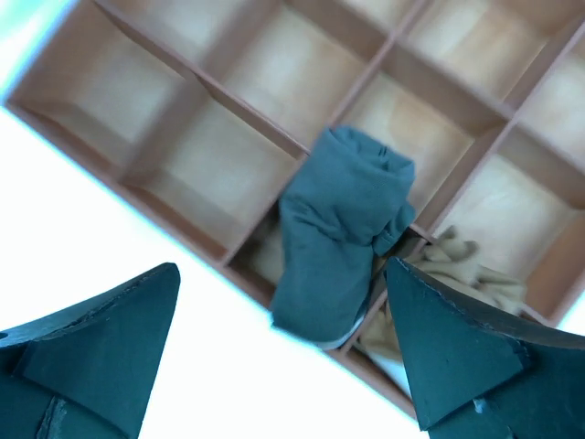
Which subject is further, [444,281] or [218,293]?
[218,293]

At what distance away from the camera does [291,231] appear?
19.9cm

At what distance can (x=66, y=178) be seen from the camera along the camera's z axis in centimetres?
28.2

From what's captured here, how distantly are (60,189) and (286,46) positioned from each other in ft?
0.677

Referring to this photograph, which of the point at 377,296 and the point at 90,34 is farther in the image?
the point at 90,34

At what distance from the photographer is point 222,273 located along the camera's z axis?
20.7 centimetres

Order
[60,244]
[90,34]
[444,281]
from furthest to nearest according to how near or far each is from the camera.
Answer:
[60,244] > [90,34] > [444,281]

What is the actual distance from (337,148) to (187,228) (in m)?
0.112

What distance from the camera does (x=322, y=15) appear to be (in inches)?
9.57

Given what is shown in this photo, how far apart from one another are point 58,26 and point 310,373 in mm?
282

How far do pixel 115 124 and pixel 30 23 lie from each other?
0.391 ft

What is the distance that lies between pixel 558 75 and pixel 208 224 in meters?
0.265

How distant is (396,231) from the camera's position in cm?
20.1

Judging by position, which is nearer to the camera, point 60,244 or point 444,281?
point 444,281

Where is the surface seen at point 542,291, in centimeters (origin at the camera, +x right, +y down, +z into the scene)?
(15.8, 4.4, 22.7)

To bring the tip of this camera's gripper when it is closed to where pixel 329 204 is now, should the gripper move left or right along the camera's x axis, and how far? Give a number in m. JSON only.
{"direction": "right", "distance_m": 0.024}

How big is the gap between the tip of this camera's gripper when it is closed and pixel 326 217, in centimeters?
5.7

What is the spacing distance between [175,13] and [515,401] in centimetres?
30.6

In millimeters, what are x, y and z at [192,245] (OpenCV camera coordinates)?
(-59, 14, 211)

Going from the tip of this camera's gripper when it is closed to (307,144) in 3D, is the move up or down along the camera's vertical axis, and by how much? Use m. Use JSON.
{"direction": "up", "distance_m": 0.074}

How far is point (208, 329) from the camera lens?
268mm

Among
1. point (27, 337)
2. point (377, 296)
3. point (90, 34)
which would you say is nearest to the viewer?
point (27, 337)

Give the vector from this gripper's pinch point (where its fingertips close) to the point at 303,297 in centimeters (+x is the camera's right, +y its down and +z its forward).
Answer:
(1.0, 2.1, 4.4)

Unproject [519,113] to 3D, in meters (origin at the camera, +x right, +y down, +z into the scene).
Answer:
(0.133, -0.064, 0.211)

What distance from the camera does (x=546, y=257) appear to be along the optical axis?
24.3cm

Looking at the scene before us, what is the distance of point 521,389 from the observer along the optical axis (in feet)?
0.201

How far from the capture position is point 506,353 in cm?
6.5
